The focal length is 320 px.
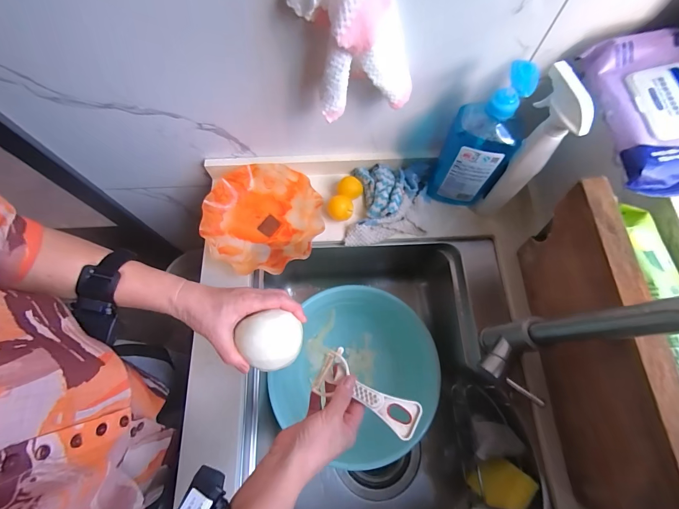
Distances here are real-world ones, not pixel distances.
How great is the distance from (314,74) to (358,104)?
87 millimetres

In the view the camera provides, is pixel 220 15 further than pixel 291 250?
No

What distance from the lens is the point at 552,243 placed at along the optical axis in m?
0.446

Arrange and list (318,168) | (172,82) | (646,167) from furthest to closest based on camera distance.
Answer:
(318,168)
(172,82)
(646,167)

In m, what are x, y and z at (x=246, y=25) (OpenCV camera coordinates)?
(-0.121, -0.296, 0.408)

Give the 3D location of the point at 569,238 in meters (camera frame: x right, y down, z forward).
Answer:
(0.293, -0.020, 0.401)

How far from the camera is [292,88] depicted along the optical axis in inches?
20.06

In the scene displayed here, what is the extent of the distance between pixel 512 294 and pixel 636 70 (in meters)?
0.359

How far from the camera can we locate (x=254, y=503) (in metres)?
0.307

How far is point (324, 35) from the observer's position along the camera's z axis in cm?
40.3

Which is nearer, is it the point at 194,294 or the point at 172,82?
the point at 194,294

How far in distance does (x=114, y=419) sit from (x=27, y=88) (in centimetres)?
47.6

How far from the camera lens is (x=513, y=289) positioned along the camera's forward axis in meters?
0.579

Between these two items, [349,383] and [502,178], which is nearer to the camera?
[349,383]

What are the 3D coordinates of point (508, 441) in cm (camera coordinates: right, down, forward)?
(27.1, 29.9, 50.6)

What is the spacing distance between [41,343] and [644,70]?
0.674 metres

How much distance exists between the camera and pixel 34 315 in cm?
26.8

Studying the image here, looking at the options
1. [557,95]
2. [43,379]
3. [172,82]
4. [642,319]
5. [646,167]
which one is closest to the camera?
[43,379]

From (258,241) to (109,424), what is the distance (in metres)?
0.350

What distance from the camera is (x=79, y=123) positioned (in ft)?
1.679

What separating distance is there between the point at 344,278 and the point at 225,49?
49.8cm

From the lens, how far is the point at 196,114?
558 millimetres

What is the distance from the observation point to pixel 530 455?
49.3 cm
